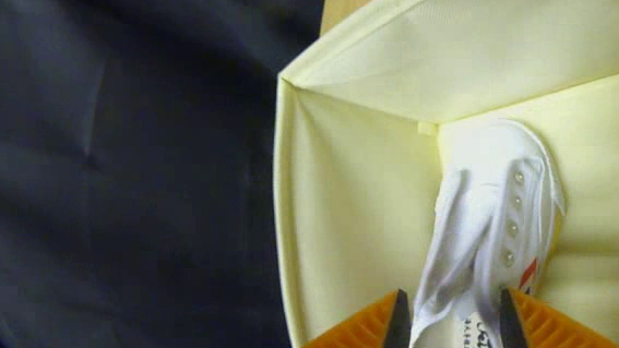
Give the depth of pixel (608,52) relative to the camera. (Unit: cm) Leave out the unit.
14.6
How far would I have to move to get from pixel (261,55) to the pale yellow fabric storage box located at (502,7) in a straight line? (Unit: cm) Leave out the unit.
74.3
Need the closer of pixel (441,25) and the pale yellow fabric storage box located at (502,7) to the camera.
pale yellow fabric storage box located at (502,7)
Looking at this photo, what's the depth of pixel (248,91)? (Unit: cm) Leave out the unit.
80.7
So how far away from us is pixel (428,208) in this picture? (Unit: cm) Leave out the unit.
26.2
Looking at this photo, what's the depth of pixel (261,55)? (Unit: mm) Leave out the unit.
812
